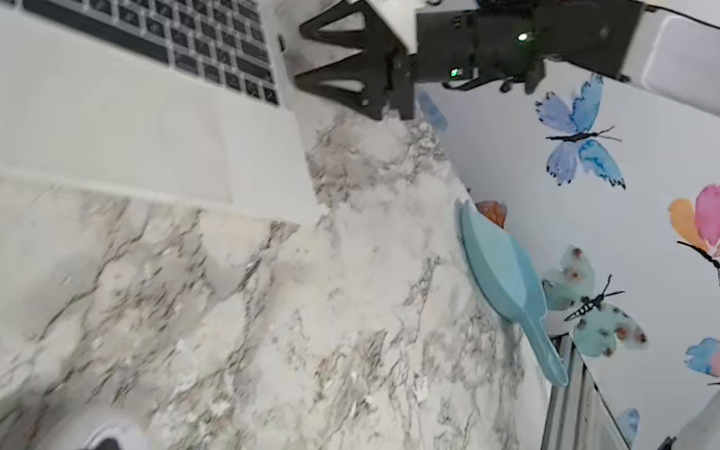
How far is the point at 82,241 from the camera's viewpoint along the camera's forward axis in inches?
12.22

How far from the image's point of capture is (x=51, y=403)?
27.4 centimetres

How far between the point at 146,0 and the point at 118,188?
0.13 meters

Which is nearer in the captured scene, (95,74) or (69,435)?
(69,435)

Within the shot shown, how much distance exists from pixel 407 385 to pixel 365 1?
0.29 metres

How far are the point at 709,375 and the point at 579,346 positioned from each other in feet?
0.52

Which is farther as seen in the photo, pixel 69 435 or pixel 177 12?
pixel 177 12

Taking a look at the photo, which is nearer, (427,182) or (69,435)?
(69,435)

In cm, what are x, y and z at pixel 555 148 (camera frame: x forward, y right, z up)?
(75.4, 25.3, 9.3)

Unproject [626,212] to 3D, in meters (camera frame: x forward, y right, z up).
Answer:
(0.740, 0.336, 0.017)

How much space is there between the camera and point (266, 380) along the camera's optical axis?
1.234 ft

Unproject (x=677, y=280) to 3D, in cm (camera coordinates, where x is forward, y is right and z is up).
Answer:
(74.0, 39.7, -6.2)

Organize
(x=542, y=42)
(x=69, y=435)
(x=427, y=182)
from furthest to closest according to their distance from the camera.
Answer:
(x=427, y=182)
(x=542, y=42)
(x=69, y=435)

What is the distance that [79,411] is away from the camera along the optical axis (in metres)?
0.28

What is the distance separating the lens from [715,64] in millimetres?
397

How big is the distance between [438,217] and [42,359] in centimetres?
44.2

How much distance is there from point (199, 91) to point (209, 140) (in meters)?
0.03

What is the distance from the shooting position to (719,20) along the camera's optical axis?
61.3 centimetres

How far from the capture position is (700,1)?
24.16 inches

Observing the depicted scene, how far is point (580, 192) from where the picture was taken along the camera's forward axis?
75.8 cm

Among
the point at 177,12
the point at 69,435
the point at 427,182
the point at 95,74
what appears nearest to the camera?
the point at 69,435

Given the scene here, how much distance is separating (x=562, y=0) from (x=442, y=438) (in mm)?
336

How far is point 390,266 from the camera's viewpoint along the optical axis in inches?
21.30
